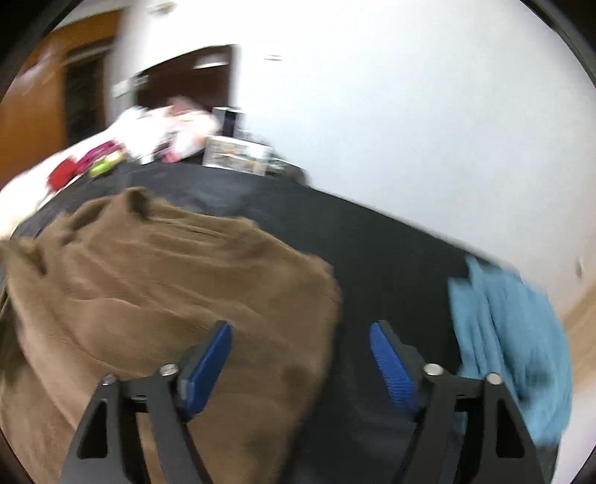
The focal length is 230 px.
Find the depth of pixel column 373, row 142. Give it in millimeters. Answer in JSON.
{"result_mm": 707}
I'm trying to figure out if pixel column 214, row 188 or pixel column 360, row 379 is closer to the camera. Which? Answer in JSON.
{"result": "pixel column 360, row 379"}
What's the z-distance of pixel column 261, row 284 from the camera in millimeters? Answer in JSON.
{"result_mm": 211}
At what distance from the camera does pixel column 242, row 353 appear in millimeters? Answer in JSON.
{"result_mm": 161}
